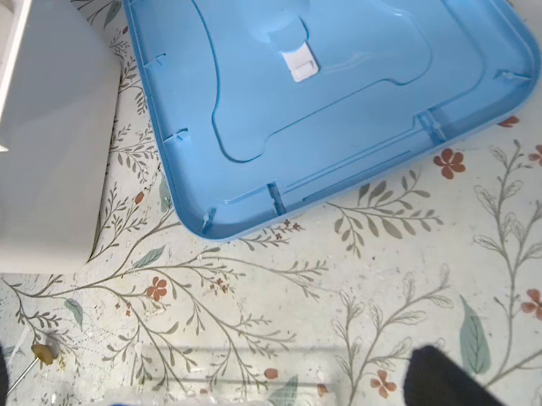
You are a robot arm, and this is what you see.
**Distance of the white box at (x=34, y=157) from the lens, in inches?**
Approximately 9.4 inches.

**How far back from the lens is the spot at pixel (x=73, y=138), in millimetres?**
Approximately 280 millimetres.

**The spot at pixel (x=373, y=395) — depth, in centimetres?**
Approximately 25.5 centimetres.

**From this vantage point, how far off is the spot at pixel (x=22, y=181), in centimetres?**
Approximately 23.3 centimetres.

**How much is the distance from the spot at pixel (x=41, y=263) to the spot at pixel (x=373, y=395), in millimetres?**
Approximately 217 millimetres.

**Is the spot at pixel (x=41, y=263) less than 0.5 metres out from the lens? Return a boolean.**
True

